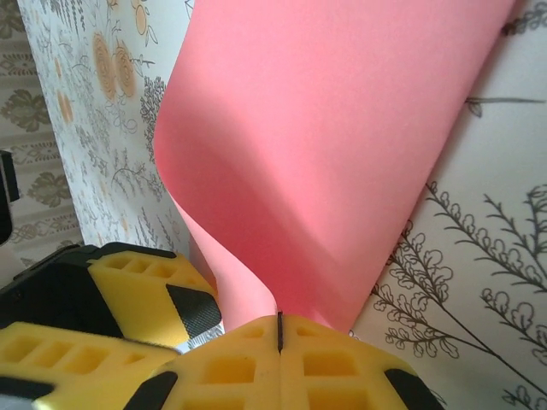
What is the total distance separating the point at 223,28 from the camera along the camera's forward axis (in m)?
0.098

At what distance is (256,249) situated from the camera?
0.346ft

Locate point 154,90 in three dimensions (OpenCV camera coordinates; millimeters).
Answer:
(-58, -54, 157)

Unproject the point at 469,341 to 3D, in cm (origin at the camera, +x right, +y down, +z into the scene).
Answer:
(3.9, 2.8, 6.7)

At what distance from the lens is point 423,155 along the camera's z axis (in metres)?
0.063

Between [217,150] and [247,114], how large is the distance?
0.018m

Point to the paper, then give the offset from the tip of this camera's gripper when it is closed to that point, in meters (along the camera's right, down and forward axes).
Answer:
(342, 128), offset (0.014, -0.053, -0.018)

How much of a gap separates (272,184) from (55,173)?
64.8 centimetres

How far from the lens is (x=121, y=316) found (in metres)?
0.154

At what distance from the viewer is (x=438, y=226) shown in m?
0.066

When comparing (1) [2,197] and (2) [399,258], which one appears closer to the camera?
(2) [399,258]

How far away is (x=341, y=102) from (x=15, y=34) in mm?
646

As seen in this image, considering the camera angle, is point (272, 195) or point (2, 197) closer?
point (272, 195)

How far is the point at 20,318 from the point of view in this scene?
0.136 metres

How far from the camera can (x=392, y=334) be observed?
0.082 meters

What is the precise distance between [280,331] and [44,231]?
0.698m

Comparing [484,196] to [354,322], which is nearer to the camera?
[484,196]

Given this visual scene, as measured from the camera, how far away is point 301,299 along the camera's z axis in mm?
99
